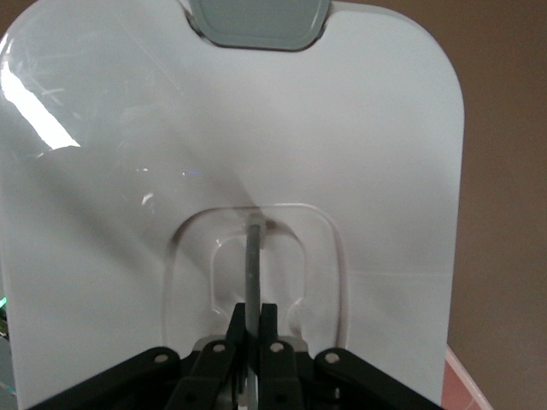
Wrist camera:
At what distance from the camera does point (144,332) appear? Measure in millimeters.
169 millimeters.
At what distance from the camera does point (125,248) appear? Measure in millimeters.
159 millimeters.
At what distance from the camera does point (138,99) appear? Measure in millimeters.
147 millimeters.
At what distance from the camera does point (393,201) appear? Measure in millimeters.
173 millimeters.
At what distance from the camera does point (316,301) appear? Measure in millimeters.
180 millimeters.
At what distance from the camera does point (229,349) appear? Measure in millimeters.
118 millimeters.
